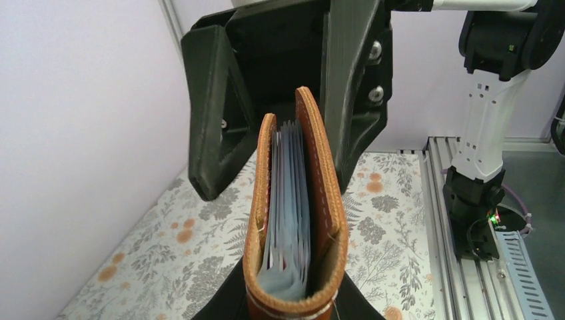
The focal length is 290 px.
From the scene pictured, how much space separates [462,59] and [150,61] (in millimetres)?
807

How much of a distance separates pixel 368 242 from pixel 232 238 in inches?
11.96

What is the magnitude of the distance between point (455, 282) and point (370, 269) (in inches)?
5.70

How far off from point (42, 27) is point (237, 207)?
541 mm

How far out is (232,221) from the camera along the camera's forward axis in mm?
713

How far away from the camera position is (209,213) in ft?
2.452

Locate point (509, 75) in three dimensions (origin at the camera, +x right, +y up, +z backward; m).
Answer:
(0.294, 0.110, -0.372)

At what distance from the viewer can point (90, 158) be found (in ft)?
2.069

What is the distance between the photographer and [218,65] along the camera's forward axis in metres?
0.123

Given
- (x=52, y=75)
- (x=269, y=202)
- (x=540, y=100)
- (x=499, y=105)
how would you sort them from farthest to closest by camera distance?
(x=540, y=100) > (x=52, y=75) > (x=499, y=105) > (x=269, y=202)

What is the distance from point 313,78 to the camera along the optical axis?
15.4 centimetres

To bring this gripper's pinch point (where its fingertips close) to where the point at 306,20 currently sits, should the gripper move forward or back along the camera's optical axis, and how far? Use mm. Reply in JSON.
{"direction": "forward", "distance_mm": 38}

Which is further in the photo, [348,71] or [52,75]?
[52,75]

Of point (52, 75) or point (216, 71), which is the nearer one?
point (216, 71)

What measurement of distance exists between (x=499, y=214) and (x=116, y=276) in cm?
83.9

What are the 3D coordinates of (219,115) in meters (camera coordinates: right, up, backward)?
(-0.026, 0.018, -0.118)

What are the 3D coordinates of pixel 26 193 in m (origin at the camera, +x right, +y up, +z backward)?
(-0.470, -0.062, -0.520)

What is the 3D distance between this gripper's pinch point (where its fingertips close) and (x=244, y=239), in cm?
59.4

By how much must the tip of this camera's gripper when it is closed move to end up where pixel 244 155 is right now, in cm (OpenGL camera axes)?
(-2.1, 3.7, -4.8)

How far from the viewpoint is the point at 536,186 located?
2.107ft

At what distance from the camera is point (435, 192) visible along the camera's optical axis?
684mm

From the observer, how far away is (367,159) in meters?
0.824

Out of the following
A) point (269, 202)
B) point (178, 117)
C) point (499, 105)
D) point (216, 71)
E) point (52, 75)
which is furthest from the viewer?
point (178, 117)

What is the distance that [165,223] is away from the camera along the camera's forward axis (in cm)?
74.7

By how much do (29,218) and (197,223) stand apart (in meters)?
0.325

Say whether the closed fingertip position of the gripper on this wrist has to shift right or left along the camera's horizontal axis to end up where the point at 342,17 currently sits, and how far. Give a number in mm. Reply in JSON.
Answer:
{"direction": "right", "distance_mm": 21}

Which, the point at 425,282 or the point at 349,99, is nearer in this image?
the point at 349,99
